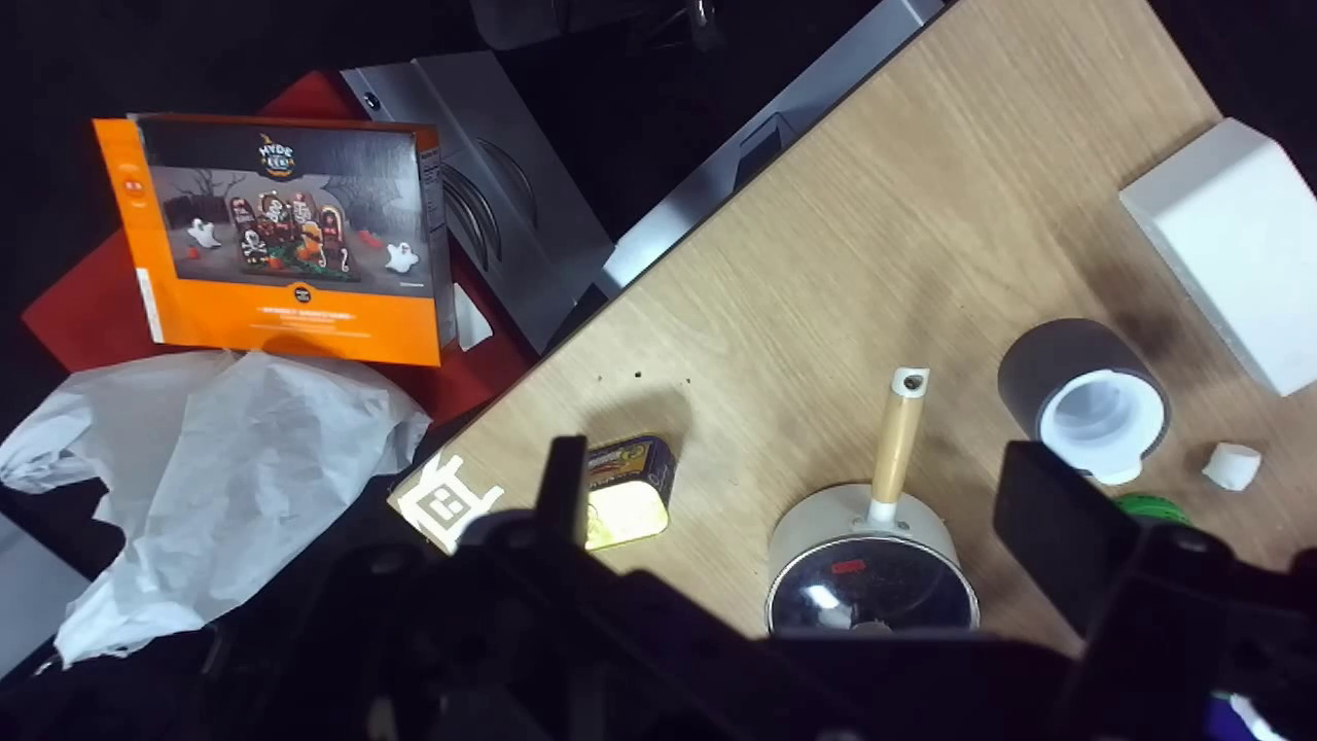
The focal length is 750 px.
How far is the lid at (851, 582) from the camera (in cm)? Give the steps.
True size ≈ 15.0 cm
Edges: (775, 582), (967, 582)
Apparent size = 967 - 775 = 192 px
Distance from the camera = focal length * true size / apparent size = 750 * 15.0 / 192 = 58.6 cm
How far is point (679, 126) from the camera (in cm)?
134.9
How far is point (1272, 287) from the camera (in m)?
0.49
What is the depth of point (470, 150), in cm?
103.8
